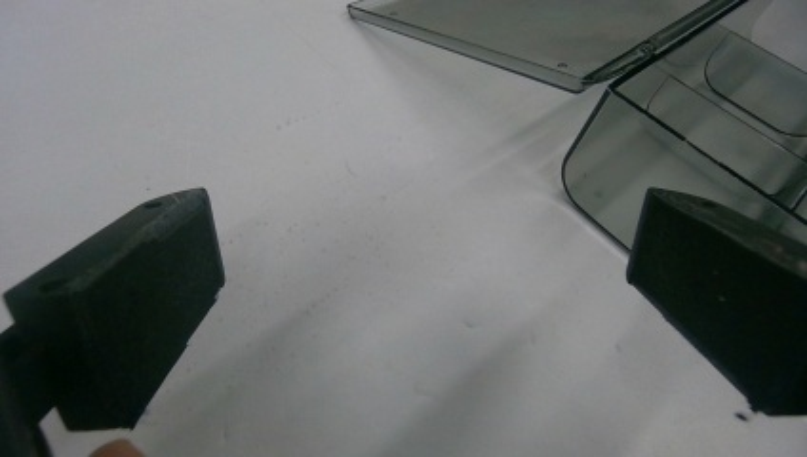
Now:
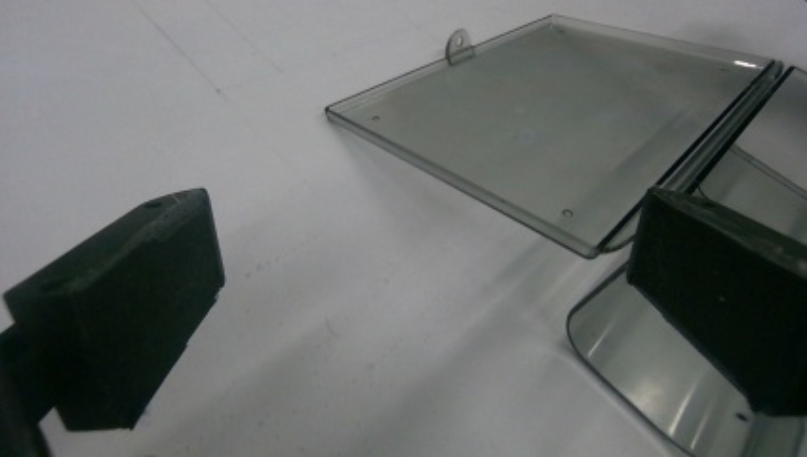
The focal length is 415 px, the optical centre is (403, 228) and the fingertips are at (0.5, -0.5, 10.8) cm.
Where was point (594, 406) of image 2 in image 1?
[586, 242]
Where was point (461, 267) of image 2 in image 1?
[469, 134]
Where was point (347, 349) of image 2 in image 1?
[362, 185]
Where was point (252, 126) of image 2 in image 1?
[282, 20]
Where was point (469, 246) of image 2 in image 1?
[477, 119]
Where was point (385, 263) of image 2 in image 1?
[399, 125]
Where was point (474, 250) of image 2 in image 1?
[482, 121]
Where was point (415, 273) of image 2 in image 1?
[426, 134]
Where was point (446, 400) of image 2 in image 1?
[449, 227]
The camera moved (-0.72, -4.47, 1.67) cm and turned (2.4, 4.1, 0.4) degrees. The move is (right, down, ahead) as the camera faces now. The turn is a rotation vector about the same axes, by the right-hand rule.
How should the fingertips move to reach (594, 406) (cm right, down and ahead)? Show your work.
Same point in image 1: (586, 242)
Lens distortion: small
Corrected for the turn = (586, 242) rotated by (-2.4, -4.1, -0.4) degrees = (552, 258)
Disparity in y = 258 - 406 = -148 px
Pixels from centre = 258 - 228 = 30 px
Depth = (focal length * move down - pixels from centre * move ahead) / disparity = (415 * (-4.47) - 30 * 1.67) / (-148) = (-1855.05 - 50.1) / (-148) = -1905.15 / (-148) = 12.9 cm
Right of the camera = (x - centre x) * depth / focal length = (594 - 403) * 12.9 / 415 = 5.9 cm
Down from the camera = (y - centre y) * depth / focal length = (406 - 228) * 12.9 / 415 = 5.5 cm
From the fingertips = (right, down, depth) - fingertips = (5.9, 5.5, 12.9) - (0.5, -0.5, 10.8) = (5.4, 6.0, 2.1) cm
Between the fingers? no
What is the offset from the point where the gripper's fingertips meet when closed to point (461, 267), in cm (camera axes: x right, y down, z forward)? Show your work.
Same point in image 1: (469, 134)
Lens distortion: small
Corrected for the turn = (469, 134) rotated by (-2.4, -4.1, -0.4) degrees = (438, 153)
Disparity in y = 153 - 267 = -114 px
Pixels from centre = 153 - 228 = -75 px
Depth = (focal length * move down - pixels from centre * move ahead) / disparity = (415 * (-4.47) - (-75) * 1.67) / (-114) = (-1855.05 - (-125.25)) / (-114) = -1729.8 / (-114) = 15.2 cm
Right of the camera = (x - centre x) * depth / focal length = (461 - 403) * 15.2 / 415 = 2.1 cm
Down from the camera = (y - centre y) * depth / focal length = (267 - 228) * 15.2 / 415 = 1.4 cm
From the fingertips = (right, down, depth) - fingertips = (2.1, 1.4, 15.2) - (0.5, -0.5, 10.8) = (1.6, 1.9, 4.4) cm
Between the fingers? no
